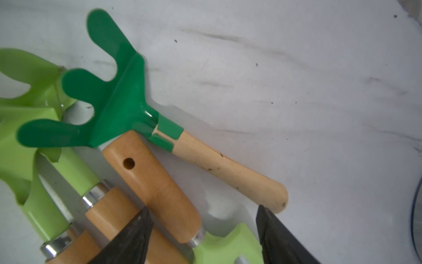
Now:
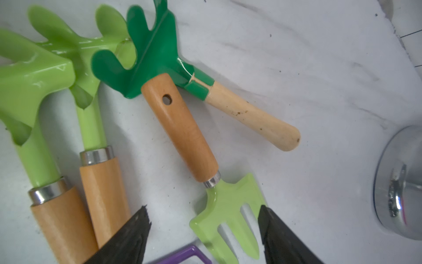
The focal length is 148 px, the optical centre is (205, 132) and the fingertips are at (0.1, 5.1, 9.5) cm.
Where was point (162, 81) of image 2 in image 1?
[123, 143]
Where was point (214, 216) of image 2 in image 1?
out of view
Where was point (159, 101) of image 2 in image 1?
[121, 165]
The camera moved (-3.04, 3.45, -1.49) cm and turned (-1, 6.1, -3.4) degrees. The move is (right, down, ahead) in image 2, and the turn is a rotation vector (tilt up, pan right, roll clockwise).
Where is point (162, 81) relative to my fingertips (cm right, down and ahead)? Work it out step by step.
Match in image 1: (123, 143)
Lens distortion: small
Without the rotation = (123, 143) rotated by (1, -6.1, 3.4) degrees = (101, 135)
Parallax in x = 101 - 162 = -61 px
Pixels from centre = 101 - 205 = -104 px
Depth = (focal length * move right - pixels from centre * move ahead) / parallax = (148 * (-3.04) - (-104) * (-1.49)) / (-61) = (-449.92 - 154.96) / (-61) = -604.88 / (-61) = 9.9 cm
Right of the camera ≈ -2.9 cm
Down from the camera ≈ -3.2 cm
Offset = (right, down, depth) - fingertips = (-2.9, -3.2, 9.9) - (0.1, 5.1, 9.5) = (-3.0, -8.3, 0.4) cm
Is that point where the fingertips would close? no
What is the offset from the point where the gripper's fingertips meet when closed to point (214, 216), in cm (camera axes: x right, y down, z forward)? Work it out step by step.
Match in image 1: out of view, so can't triangulate
Depth by eye ≈ 12.7 cm
Right of the camera ≈ 0.8 cm
Down from the camera ≈ 6.8 cm
Offset = (right, down, depth) - fingertips = (0.8, 6.8, 12.7) - (0.1, 5.1, 9.5) = (0.7, 1.7, 3.2) cm
Is that point where the fingertips would close? no
